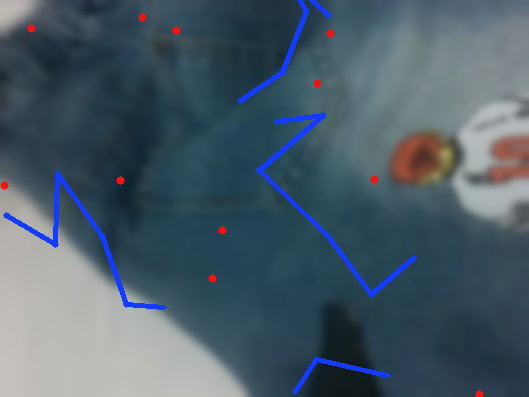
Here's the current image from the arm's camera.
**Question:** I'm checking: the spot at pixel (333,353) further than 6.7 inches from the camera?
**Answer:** no

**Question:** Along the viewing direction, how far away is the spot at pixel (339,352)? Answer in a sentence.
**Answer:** The distance between the camera and the spot at pixel (339,352) comes out to 3.9 inches.

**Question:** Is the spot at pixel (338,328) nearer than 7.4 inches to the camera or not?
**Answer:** yes

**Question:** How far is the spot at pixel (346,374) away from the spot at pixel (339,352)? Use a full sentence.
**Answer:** The direct distance between the spot at pixel (346,374) and the spot at pixel (339,352) works out to 0.3 inches.

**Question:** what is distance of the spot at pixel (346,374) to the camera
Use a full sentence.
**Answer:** Seen from the camera, the spot at pixel (346,374) lies at a depth of 3.6 inches.

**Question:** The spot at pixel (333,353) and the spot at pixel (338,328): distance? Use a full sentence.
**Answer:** The distance separating the spot at pixel (333,353) and the spot at pixel (338,328) is roughly 0.4 inches.

